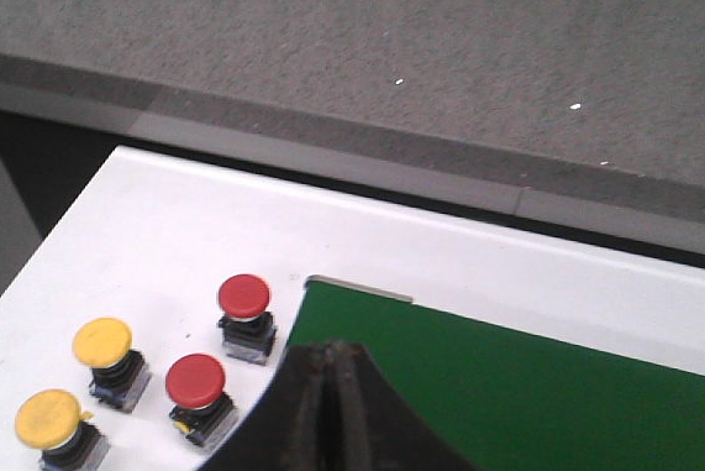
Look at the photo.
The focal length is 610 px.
the yellow button @ [101, 341] width, estimated: 3.7 cm
